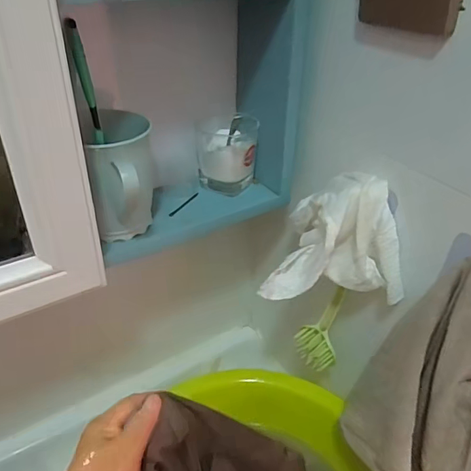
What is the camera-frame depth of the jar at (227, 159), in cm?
48.5
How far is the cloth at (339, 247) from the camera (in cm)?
42.9
